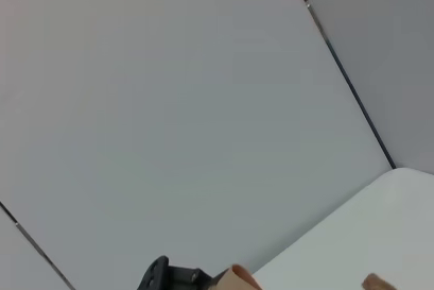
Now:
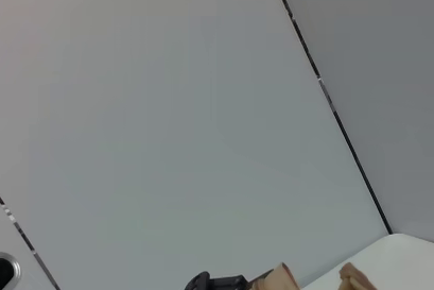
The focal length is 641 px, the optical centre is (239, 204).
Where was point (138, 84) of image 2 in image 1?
[102, 22]
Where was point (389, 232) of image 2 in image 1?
[392, 166]
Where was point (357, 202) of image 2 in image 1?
[355, 136]
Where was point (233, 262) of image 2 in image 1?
[226, 212]
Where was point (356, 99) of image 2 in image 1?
[349, 22]
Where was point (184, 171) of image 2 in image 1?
[163, 117]
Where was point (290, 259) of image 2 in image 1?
[286, 203]
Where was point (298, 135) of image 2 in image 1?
[287, 67]
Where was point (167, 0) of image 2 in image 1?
out of view
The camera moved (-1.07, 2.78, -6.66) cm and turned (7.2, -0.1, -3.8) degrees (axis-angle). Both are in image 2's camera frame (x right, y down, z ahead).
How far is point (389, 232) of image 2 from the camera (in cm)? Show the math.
In image 1: (392, 166)
Lens distortion: small
Without the rotation = (392, 166) rotated by (-7.2, 0.1, 3.8) degrees = (393, 257)
Shift in y = 257 - 232 = 25 px
Pixels from centre = 257 - 204 = 53 px
Depth = (focal length * move down - pixels from centre * move ahead) / shift = (641 * 2.78 - 53 * (-6.66)) / 25 = (1781.98 - (-352.98)) / 25 = 2134.96 / 25 = 85.4 cm
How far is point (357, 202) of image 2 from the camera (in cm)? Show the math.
In image 1: (355, 136)
Lens distortion: small
Without the rotation = (355, 136) rotated by (-7.2, 0.1, 3.8) degrees = (357, 225)
Shift in y = 225 - 202 = 23 px
Pixels from centre = 225 - 204 = 21 px
Depth = (focal length * move down - pixels from centre * move ahead) / shift = (641 * 2.78 - 21 * (-6.66)) / 23 = (1781.98 - (-139.86)) / 23 = 1921.84 / 23 = 83.6 cm
